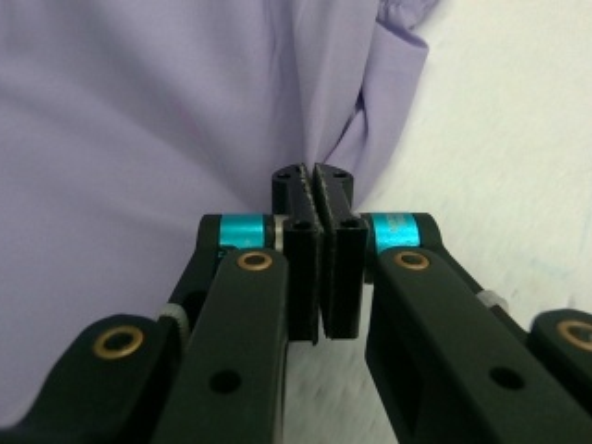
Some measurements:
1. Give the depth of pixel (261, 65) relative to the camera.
13.1cm
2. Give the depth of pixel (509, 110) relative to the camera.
13.6cm
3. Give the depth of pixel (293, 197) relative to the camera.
9.4cm
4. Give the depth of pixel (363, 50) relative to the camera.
12.9cm
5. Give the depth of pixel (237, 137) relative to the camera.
12.1cm
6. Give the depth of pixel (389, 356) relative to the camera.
7.3cm
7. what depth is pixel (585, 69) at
14.4cm
